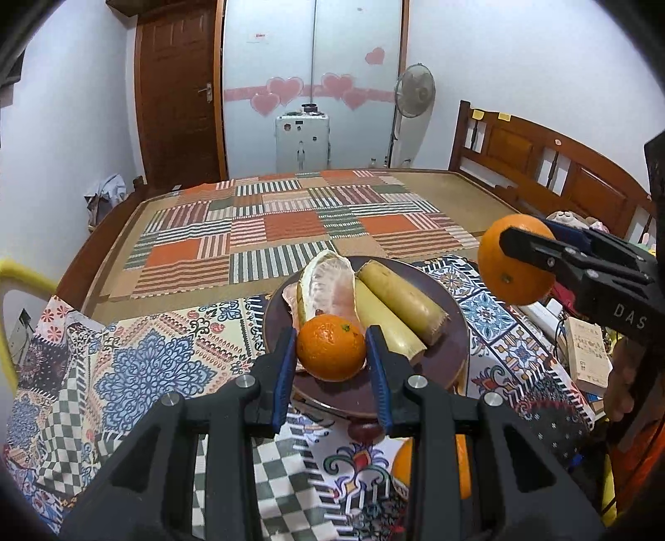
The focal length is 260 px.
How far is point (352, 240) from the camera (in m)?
0.737
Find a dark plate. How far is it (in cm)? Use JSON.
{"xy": [442, 363], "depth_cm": 20.0}
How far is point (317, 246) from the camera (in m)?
0.703
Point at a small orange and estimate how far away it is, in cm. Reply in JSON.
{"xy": [331, 346], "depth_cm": 10.3}
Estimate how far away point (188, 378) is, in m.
0.194
